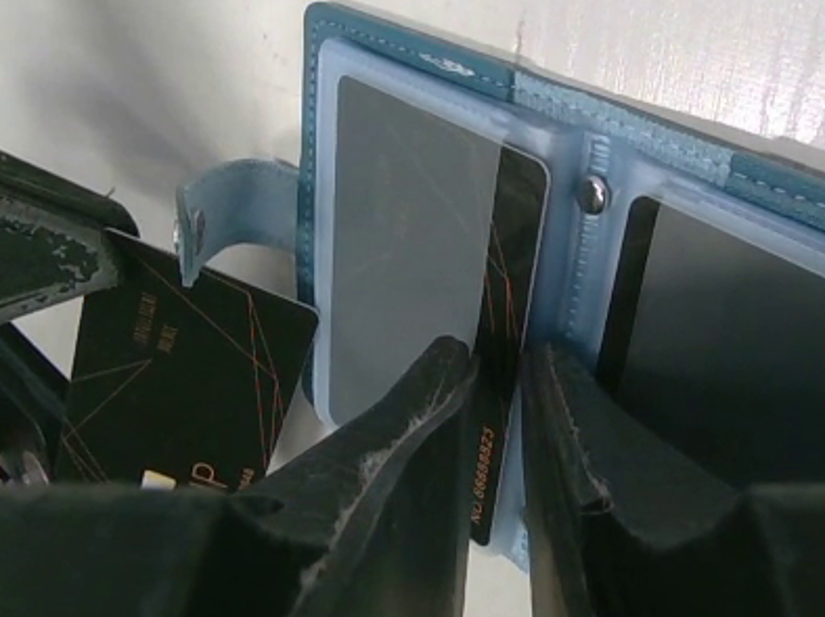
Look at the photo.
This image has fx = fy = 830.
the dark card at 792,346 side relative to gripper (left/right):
right
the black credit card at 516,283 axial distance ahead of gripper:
0.8 centimeters
